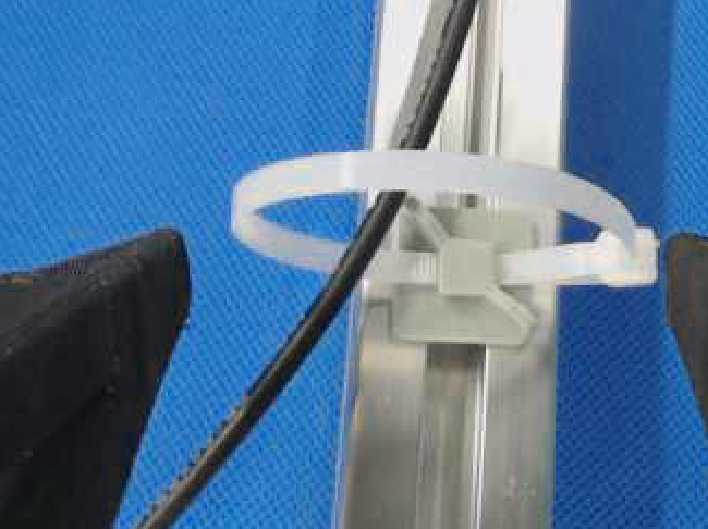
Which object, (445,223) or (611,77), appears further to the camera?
(611,77)

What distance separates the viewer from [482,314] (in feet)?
0.655

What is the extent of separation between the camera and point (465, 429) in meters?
0.204

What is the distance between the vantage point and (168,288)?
150 mm

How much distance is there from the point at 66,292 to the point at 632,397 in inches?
5.02

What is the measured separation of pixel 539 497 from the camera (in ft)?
0.648

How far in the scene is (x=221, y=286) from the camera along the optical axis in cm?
23.5

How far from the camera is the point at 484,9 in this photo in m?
0.225

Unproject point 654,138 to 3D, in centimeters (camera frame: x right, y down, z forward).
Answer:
(5.3, -2.2, 24.5)

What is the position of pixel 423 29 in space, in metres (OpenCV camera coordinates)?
(0.011, -0.037, 0.220)

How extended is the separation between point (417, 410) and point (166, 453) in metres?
0.047

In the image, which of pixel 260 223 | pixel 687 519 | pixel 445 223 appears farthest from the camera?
pixel 687 519

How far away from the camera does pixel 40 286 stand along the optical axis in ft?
0.424

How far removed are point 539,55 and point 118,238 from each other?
0.075m

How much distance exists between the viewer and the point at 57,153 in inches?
9.48

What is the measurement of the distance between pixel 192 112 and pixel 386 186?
0.304ft

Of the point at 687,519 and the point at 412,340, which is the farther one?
the point at 687,519
